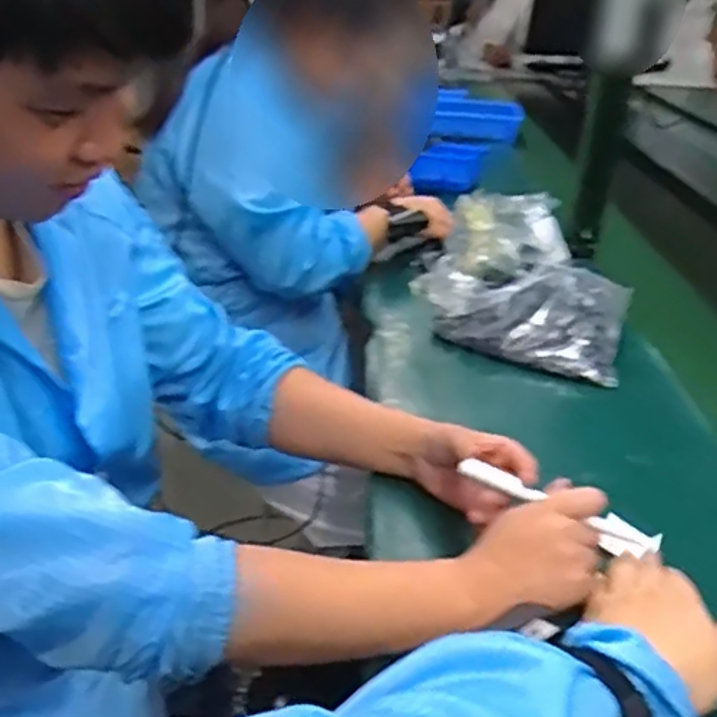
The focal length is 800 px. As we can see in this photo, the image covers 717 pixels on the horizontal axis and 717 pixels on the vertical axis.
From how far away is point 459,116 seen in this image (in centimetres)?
176.3

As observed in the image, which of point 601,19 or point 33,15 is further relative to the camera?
point 601,19

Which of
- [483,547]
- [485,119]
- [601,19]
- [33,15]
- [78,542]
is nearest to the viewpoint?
[33,15]

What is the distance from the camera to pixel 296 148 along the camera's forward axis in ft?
4.001

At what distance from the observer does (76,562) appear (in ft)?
1.565

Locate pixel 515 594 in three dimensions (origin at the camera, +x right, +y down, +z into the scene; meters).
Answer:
(0.111, 0.167, 0.574)

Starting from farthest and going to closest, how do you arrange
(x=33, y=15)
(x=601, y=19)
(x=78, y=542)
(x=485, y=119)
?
1. (x=485, y=119)
2. (x=601, y=19)
3. (x=78, y=542)
4. (x=33, y=15)

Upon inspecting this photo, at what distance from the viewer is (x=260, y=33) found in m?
1.065

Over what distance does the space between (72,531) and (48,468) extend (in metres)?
0.056

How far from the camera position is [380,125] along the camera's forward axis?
4.242ft

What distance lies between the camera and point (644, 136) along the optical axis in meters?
2.305

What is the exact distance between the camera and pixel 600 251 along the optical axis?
1.191m

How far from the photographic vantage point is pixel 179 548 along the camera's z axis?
1.623ft

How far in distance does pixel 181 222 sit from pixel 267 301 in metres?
0.170

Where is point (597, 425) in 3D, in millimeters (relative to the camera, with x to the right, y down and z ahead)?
(250, 70, 852)

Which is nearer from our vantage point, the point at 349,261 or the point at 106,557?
the point at 106,557

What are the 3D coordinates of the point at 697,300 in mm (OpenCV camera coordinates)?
(514, -88, 1239)

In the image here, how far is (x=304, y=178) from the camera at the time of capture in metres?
1.256

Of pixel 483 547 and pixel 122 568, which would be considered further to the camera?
pixel 483 547

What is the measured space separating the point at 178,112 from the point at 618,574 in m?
0.790

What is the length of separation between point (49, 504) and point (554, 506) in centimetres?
34.7

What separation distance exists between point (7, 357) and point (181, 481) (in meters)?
0.680

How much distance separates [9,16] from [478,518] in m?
0.461
